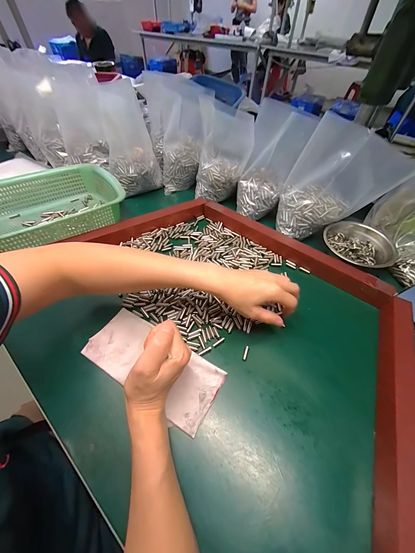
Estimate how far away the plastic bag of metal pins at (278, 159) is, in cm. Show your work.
Edges: (290, 105), (244, 216)
Actual span ~ 27.1 cm
Span in pixels = sqrt((290 - 244)**2 + (216 - 105)**2) = 120 px
Focal length ~ 210 px
Distance = focal length * actual span / span in pixels = 210 * 27.1 / 120 = 47.4 cm
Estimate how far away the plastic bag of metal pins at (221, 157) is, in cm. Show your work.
Edges: (238, 109), (212, 201)
Actual span ~ 22.4 cm
Span in pixels = sqrt((238 - 212)**2 + (201 - 109)**2) = 96 px
Distance = focal length * actual span / span in pixels = 210 * 22.4 / 96 = 49.0 cm
